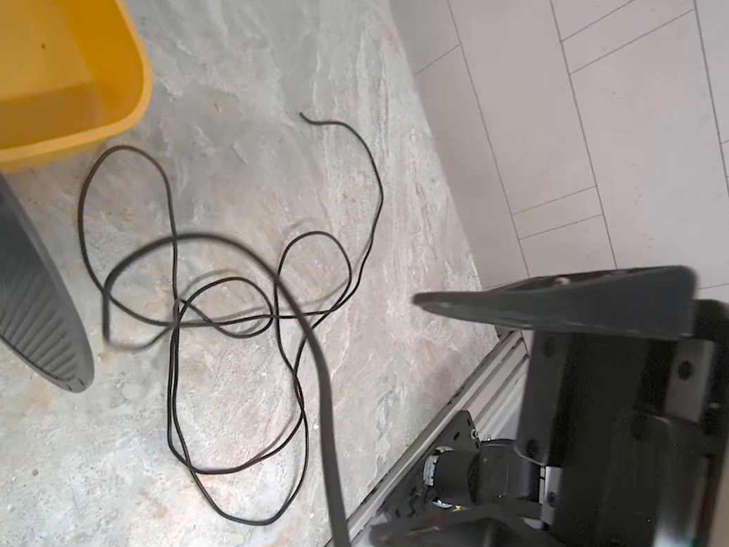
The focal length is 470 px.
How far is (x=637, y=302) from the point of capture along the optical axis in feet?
0.464

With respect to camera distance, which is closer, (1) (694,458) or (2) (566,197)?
(1) (694,458)

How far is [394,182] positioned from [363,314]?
0.592ft

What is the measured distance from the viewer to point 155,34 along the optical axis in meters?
0.433

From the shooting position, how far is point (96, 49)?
0.376 meters

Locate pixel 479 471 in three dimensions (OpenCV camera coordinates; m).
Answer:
(0.128, 0.211, 0.507)

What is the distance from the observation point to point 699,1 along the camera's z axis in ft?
1.891

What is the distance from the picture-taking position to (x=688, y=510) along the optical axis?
14.3cm

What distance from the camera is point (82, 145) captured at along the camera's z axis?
305 millimetres

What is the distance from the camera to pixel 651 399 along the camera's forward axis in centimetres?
16.7

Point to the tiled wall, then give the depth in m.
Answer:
[639,88], 0.628 m

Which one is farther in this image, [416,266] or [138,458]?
[416,266]

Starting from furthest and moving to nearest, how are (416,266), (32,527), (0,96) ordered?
(416,266) → (0,96) → (32,527)

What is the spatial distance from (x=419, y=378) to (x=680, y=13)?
0.480 metres

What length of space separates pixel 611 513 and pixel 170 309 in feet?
1.127

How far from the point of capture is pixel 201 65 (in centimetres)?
46.0

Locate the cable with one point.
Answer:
(231, 358)

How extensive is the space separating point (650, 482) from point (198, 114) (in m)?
0.433

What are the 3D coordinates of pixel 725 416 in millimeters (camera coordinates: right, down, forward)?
(112, 43, 147)
